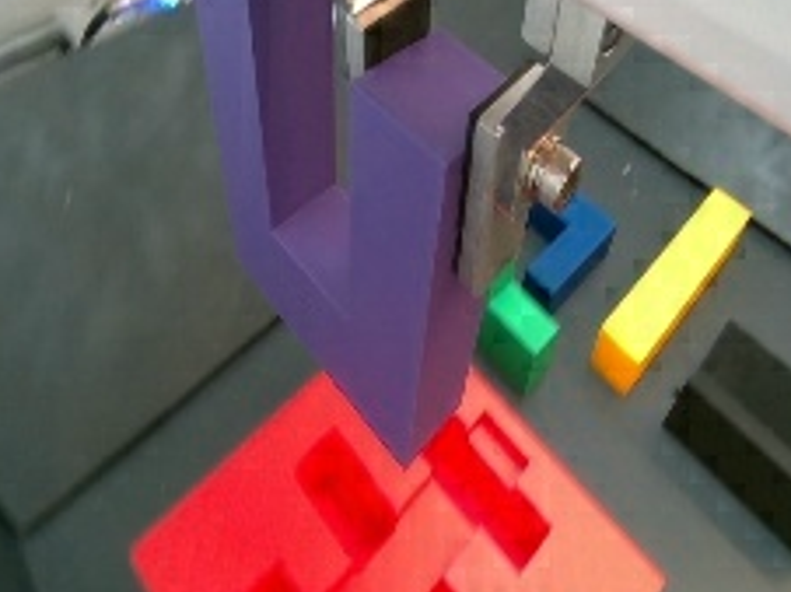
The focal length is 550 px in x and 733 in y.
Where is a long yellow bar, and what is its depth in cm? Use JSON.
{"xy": [638, 331], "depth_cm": 44.3}
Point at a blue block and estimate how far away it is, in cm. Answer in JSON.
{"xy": [579, 236], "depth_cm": 50.4}
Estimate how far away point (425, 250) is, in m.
0.133
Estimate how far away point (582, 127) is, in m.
0.635
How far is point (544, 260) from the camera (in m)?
0.488
